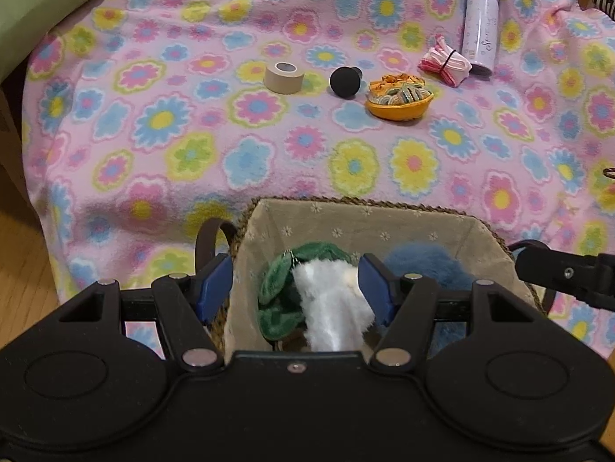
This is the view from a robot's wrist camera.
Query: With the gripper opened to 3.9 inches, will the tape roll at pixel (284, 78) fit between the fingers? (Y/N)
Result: Y.
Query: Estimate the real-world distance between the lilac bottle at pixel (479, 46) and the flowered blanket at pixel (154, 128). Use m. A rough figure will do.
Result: ~0.52 meters
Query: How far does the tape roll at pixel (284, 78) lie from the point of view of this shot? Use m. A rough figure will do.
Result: I'd say 0.38 meters.
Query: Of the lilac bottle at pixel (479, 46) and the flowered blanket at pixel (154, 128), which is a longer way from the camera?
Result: It's the lilac bottle.
